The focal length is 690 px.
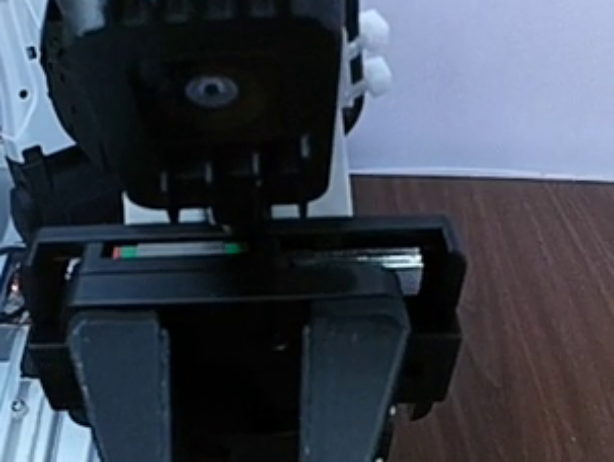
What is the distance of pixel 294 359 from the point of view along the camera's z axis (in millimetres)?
152

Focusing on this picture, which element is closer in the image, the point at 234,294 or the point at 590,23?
the point at 234,294

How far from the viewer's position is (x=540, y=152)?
2.554ft

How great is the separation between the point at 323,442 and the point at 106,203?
34.9cm

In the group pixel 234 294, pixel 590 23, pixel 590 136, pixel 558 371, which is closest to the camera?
pixel 234 294

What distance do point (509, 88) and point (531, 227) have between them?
0.169m

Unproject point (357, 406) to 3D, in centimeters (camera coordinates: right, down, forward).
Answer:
(1.0, 3.4, 13.0)

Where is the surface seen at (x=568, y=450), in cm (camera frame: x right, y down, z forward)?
(19.3, 15.6, 46.0)

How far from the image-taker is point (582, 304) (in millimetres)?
570

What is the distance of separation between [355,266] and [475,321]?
42.1 cm

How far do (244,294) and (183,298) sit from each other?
0.013m

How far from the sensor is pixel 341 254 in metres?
0.157

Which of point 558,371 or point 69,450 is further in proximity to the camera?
point 558,371

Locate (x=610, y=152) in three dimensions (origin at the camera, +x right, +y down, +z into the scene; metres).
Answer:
(0.374, -0.096, 0.789)

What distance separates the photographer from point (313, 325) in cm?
14.0

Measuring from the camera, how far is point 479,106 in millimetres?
731

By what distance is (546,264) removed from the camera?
604mm

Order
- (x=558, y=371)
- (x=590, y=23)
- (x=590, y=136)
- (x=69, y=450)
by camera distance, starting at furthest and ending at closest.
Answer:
(x=590, y=136), (x=590, y=23), (x=558, y=371), (x=69, y=450)

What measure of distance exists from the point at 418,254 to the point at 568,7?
0.605 meters

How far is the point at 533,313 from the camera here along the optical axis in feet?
1.831

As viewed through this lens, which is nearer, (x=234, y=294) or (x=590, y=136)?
(x=234, y=294)

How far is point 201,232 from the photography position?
0.519ft

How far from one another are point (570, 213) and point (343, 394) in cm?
59.3
